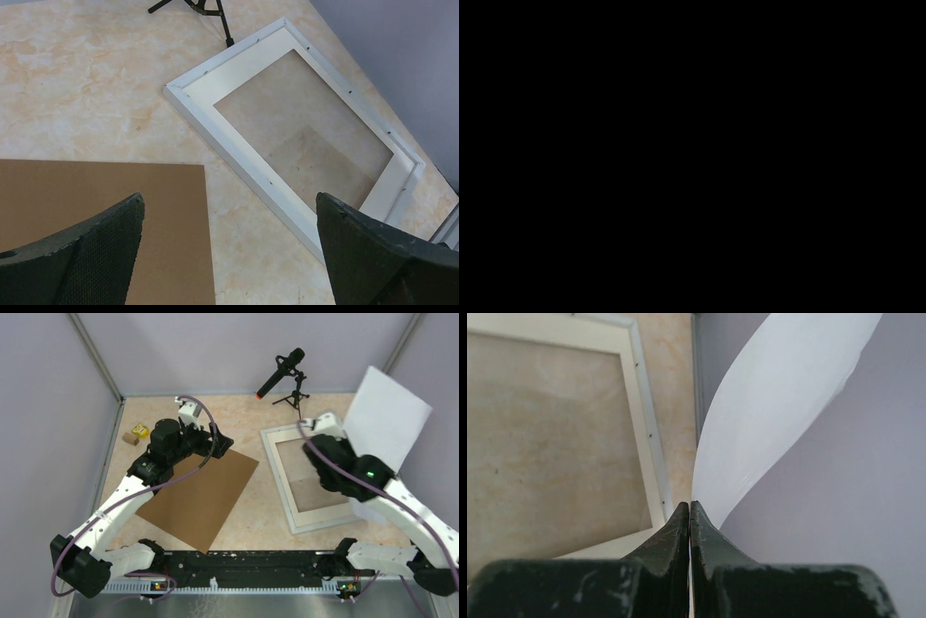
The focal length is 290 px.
Question: How far left/right must the TCP travel to sit in line with the brown backing board @ (39, 196), in centimetres? A rough figure will do.
Answer: For the brown backing board @ (39, 196): 24 cm left.

Question: fingertips to the brown backing board @ (39, 196), forward component along the tool axis only, in centimetres? A rough figure will do.
Answer: Approximately 12 cm.

